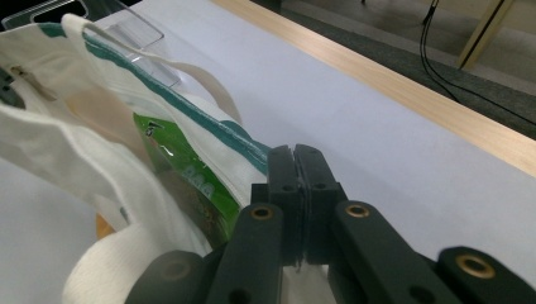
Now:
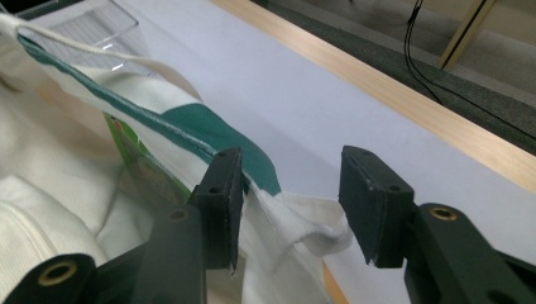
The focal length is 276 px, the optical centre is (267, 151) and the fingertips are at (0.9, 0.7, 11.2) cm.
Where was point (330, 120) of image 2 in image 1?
[353, 124]
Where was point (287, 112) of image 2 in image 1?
[310, 116]
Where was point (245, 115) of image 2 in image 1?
[271, 120]
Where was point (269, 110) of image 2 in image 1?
[293, 115]
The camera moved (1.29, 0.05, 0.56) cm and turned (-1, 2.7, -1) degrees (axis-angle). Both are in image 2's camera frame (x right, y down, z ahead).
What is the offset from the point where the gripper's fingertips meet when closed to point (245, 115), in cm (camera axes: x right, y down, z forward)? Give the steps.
Match in image 1: (271, 120)
Lens distortion: small, but the shift is too small to rely on once the turn is undone
Depth ≈ 36.1 cm
Right of the camera = (x - centre x) × depth / focal length = (245 - 267) × 36.1 / 276 = -2.9 cm
Down from the camera = (y - centre y) × depth / focal length = (115 - 151) × 36.1 / 276 = -4.7 cm
Offset = (right, down, depth) - fingertips = (-2.9, -4.7, 36.1) - (0.9, 0.7, 11.2) = (-3.8, -5.4, 24.9) cm
Between the fingers? no
